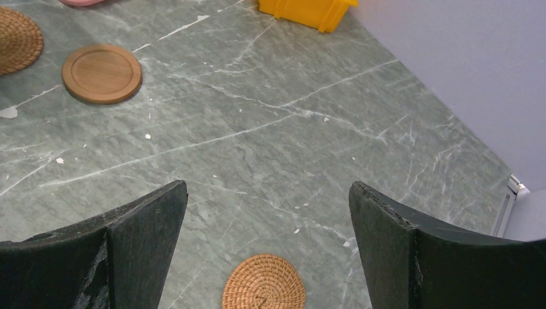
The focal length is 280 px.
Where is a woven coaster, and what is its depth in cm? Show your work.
Position in the image: (264, 286)
Endpoints: (227, 281), (301, 281)
Size in pixels = 301 - 227 = 74 px
Actual size ~ 9.0 cm
Depth = focal length * actual size / size in pixels = 280 * 9.0 / 74 = 34.1 cm
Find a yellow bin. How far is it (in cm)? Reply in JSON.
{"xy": [317, 13], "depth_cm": 49.3}
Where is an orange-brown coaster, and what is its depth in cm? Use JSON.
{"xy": [101, 67], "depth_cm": 36.0}
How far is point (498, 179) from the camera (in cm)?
53.7
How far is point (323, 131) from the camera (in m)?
0.45
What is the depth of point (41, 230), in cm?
28.1
